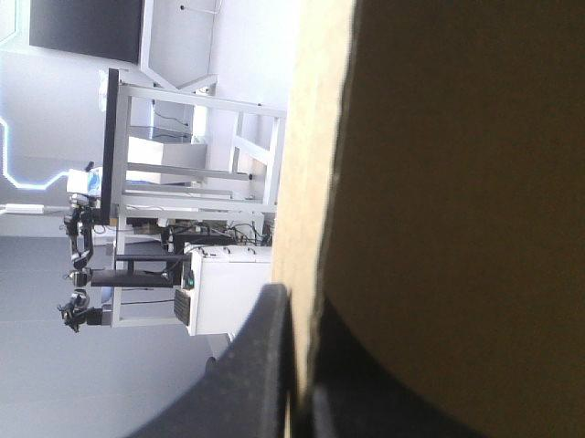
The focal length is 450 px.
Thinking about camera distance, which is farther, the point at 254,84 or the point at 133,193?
the point at 254,84

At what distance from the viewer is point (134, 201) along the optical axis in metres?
2.430

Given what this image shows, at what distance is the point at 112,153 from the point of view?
2.086m

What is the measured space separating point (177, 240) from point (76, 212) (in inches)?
31.52

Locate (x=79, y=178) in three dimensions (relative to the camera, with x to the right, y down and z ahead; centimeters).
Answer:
(-106.2, -9.2, 230.6)

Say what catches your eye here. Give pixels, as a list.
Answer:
- board (457, 183)

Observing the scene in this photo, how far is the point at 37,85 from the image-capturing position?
4305 mm

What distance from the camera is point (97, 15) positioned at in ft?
13.927

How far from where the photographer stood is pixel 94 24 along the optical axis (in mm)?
4259

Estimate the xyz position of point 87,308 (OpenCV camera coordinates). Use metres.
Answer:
(-1.290, 0.722, 2.919)

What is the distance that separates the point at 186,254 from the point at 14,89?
9.087 feet

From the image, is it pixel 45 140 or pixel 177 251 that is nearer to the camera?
pixel 177 251

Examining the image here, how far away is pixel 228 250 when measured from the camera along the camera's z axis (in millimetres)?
2722

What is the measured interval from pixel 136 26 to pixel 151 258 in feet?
8.781

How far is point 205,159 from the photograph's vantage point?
451.1 centimetres

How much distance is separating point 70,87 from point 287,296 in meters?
4.885

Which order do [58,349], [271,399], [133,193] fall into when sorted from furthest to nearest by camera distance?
[58,349] > [133,193] > [271,399]

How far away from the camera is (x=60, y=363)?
333.1cm
